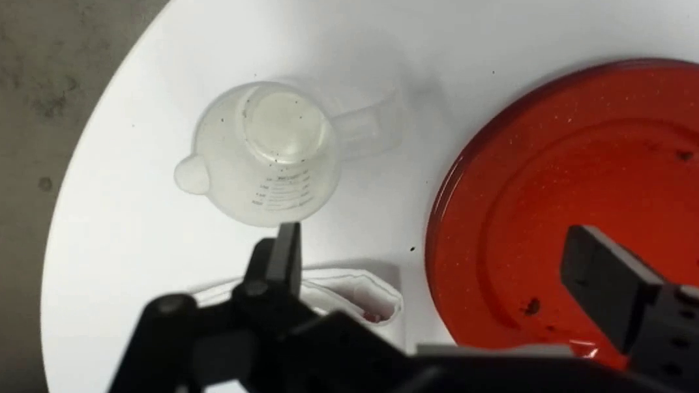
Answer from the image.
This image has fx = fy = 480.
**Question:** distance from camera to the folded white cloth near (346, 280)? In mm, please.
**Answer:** 369 mm

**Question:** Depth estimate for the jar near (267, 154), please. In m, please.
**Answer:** 0.349 m

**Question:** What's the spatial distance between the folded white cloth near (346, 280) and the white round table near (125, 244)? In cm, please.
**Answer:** 17.8 cm

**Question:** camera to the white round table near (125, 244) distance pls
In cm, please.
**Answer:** 37.7 cm

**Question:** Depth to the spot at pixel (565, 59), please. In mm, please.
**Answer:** 324 mm

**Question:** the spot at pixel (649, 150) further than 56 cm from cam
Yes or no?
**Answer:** No

